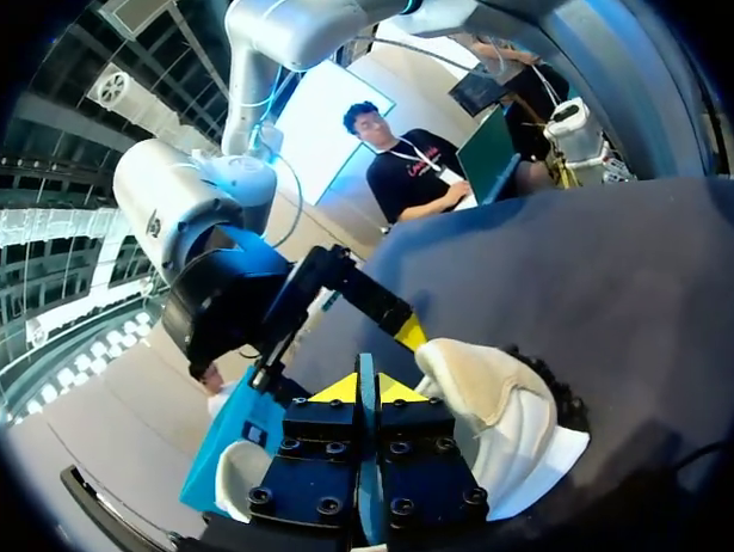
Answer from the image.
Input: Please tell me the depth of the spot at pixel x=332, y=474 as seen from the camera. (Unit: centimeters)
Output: About 5.2 centimeters from the camera.
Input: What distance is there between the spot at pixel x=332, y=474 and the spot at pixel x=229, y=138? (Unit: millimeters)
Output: My estimate is 673 millimeters.
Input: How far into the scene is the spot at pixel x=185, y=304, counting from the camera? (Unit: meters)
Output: The spot at pixel x=185, y=304 sits about 0.099 meters away.
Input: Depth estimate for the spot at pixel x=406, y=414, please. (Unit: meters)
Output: Its depth is about 0.076 meters.
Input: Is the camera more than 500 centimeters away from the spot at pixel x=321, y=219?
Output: No
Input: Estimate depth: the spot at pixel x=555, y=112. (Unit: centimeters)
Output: That's 96.2 centimeters.
